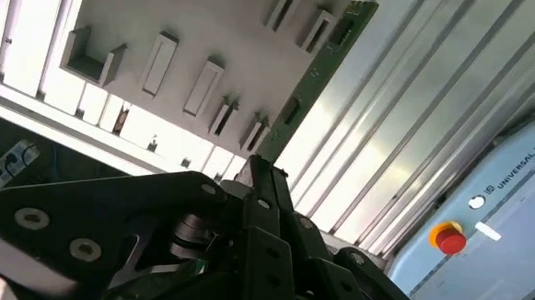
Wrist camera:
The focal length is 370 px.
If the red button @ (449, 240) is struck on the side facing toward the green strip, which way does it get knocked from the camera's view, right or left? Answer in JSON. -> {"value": "right"}
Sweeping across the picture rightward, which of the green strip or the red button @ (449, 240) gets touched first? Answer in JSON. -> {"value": "the green strip"}
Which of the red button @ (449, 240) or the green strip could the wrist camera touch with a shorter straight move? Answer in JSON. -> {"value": "the green strip"}
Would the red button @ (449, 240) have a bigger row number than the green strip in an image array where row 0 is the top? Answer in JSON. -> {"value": "yes"}
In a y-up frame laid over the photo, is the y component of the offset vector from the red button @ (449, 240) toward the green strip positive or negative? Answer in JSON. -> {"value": "positive"}
